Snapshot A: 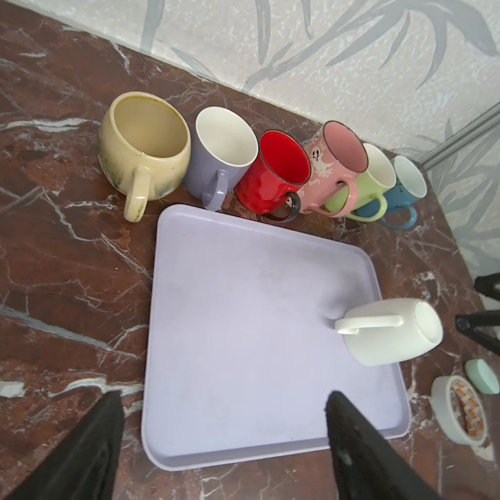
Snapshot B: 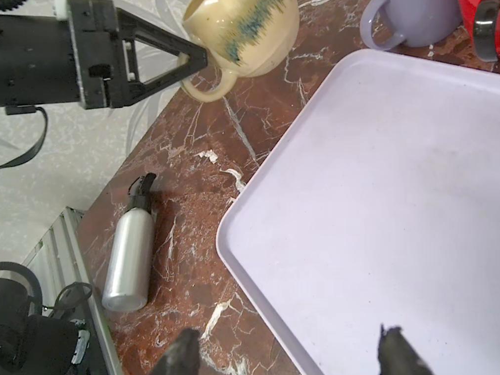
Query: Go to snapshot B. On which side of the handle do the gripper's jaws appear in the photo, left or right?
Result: left
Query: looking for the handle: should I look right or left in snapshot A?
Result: left
